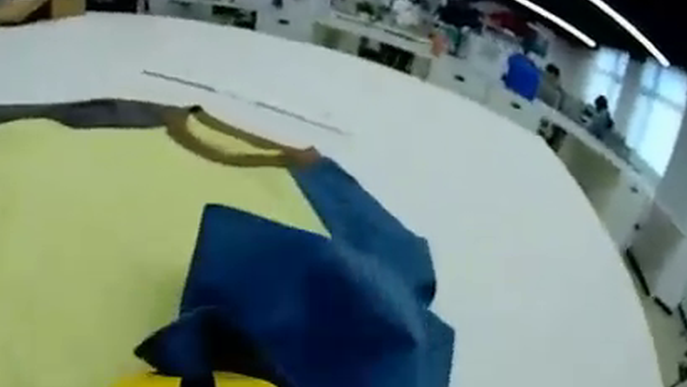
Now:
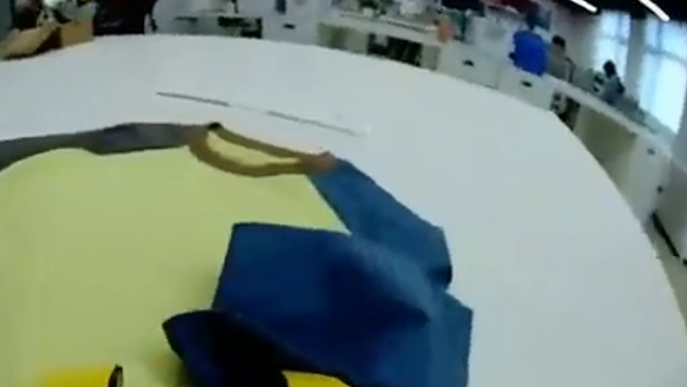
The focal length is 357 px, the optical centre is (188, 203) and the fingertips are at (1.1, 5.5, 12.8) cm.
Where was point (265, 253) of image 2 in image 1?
[240, 243]
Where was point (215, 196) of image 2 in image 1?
[190, 182]
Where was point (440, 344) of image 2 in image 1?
[423, 369]
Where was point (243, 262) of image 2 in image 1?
[216, 249]
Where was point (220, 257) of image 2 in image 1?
[191, 241]
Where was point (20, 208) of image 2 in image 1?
out of view
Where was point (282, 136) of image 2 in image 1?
[266, 127]
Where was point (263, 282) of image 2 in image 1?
[239, 277]
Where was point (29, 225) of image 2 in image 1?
out of view
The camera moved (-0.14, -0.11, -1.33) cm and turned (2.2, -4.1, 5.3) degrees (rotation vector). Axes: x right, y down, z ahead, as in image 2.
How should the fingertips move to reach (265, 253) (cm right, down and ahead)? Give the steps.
Match in image 1: (240, 243)
Lens distortion: small
Corrected for the turn = (240, 243) rotated by (-2.2, 4.1, -5.3) degrees = (271, 251)
Disparity in x = 271 - 265 = 6 px, too small to triangulate
Estimated depth: about 14.2 cm
Right of the camera = (x - centre x) * depth / focal length = (265 - 188) * 14.2 / 357 = 3.1 cm
Down from the camera = (y - centre y) * depth / focal length = (253 - 203) * 14.2 / 357 = 2.0 cm
Offset = (right, down, depth) - fingertips = (3.1, 2.0, 14.2) - (1.1, 5.5, 12.8) = (2.0, -3.5, 1.4) cm
Between the fingers? no
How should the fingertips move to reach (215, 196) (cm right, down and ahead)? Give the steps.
Match in image 1: (190, 182)
Lens distortion: small
Corrected for the turn = (190, 182) rotated by (-2.2, 4.1, -5.3) degrees = (214, 194)
Disparity in y = 194 - 196 = -2 px, too small to triangulate
Estimated depth: about 22.4 cm
Right of the camera = (x - centre x) * depth / focal length = (215 - 188) * 22.4 / 357 = 1.7 cm
Down from the camera = (y - centre y) * depth / focal length = (196 - 203) * 22.4 / 357 = -0.4 cm
Offset = (right, down, depth) - fingertips = (1.7, -0.4, 22.4) - (1.1, 5.5, 12.8) = (0.6, -5.9, 9.6) cm
Between the fingers? no
